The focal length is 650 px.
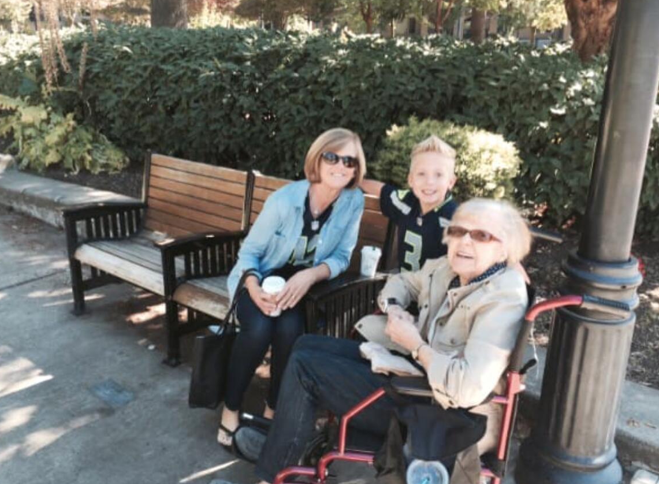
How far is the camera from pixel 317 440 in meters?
2.67

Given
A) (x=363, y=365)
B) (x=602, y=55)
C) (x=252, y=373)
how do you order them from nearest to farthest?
1. (x=363, y=365)
2. (x=252, y=373)
3. (x=602, y=55)

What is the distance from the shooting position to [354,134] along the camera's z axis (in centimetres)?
329

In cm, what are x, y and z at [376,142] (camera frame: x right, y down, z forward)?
(41, -86, 565)

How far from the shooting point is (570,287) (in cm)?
250

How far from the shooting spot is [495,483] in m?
2.24

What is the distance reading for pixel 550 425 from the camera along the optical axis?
2669 millimetres

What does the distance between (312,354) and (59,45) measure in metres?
6.81

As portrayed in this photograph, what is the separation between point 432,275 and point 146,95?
217 inches

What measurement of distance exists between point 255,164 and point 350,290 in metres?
3.60

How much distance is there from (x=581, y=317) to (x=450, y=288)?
0.51m

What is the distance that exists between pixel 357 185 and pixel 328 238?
12.6 inches

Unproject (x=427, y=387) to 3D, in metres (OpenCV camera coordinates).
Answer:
(0.32, 0.47, 2.09)

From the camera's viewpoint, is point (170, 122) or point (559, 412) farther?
point (170, 122)

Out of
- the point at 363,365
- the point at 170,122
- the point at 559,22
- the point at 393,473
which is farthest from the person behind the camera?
the point at 559,22

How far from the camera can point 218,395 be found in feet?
10.0

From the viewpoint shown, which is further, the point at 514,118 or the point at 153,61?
the point at 153,61

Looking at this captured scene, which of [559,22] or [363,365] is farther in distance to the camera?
[559,22]

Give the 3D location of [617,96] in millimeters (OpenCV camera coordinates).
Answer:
(1012, -510, 2290)

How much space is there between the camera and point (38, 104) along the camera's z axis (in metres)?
8.37

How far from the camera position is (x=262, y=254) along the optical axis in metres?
3.35

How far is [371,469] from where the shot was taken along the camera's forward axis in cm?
301

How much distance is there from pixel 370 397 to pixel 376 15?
20068 mm
